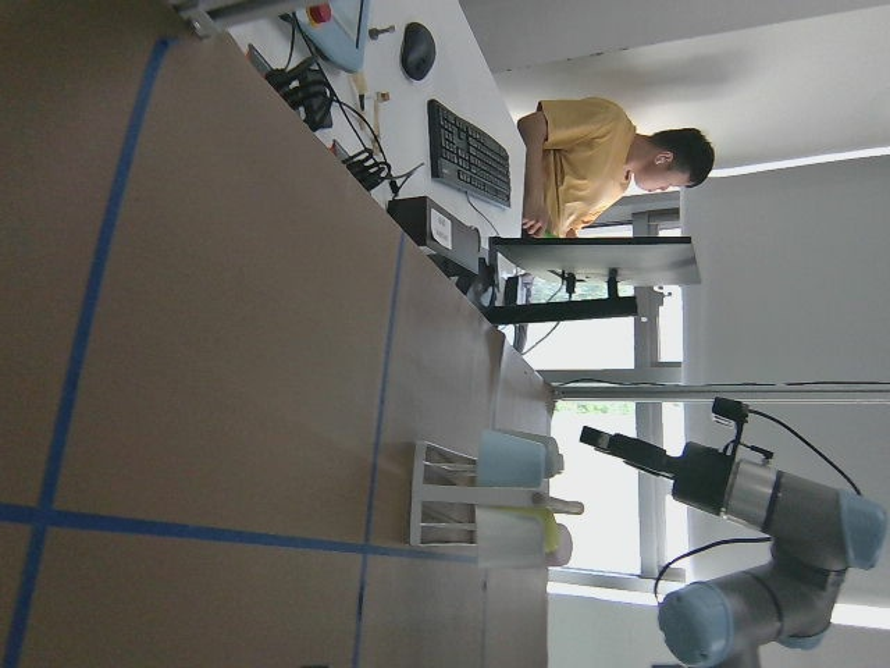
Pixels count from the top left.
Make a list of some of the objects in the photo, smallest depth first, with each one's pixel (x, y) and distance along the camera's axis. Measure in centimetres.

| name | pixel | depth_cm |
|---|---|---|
| light blue cup | [504, 459] | 82.6 |
| black box | [435, 231] | 104.1 |
| black computer mouse | [419, 50] | 110.4 |
| black computer monitor | [632, 260] | 111.0 |
| black computer keyboard | [463, 156] | 130.6 |

